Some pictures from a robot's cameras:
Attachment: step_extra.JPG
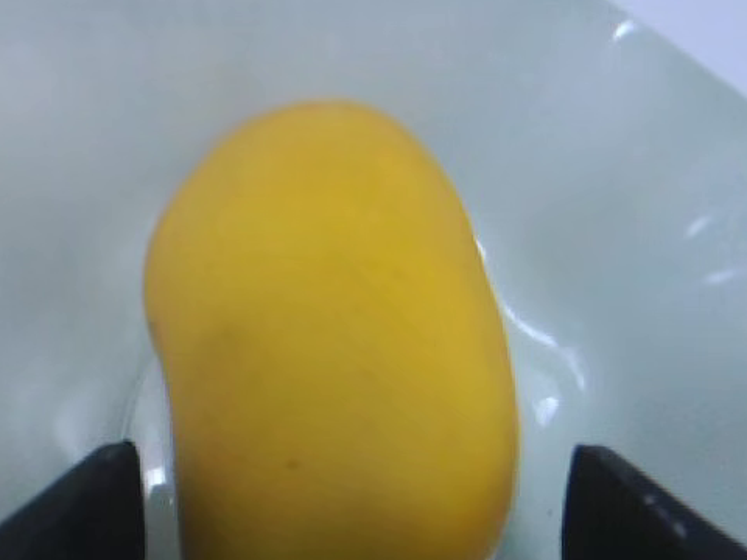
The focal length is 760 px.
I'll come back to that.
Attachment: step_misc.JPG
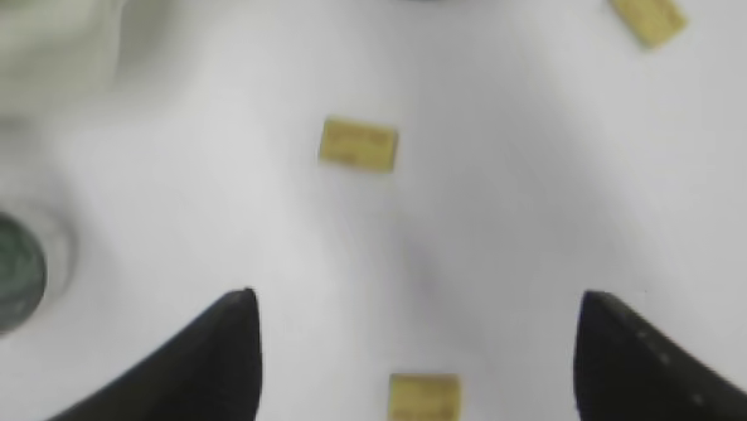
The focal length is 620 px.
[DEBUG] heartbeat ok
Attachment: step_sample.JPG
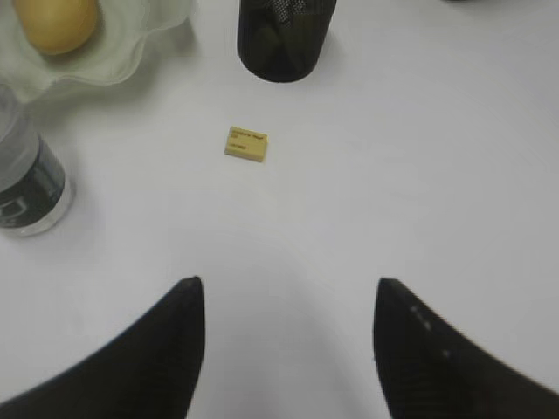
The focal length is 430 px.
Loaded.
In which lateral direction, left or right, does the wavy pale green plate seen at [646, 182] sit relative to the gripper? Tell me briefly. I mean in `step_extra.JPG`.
Going by the photo, right.
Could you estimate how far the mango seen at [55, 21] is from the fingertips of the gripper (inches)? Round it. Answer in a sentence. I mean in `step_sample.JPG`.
It measures 12 inches.
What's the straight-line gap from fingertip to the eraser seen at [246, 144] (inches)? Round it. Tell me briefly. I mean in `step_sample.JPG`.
Approximately 9 inches.
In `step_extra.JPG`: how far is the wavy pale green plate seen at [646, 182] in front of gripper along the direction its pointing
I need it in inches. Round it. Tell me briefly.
3 inches or so.
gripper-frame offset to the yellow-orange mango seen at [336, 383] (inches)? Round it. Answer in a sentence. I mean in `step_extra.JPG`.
That's 0 inches to the left, 1 inch up and 0 inches forward.
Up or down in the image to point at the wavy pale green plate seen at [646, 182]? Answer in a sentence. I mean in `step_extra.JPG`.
Move the hand up.
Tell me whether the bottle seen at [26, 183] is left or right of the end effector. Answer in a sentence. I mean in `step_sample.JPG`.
I'm going with left.
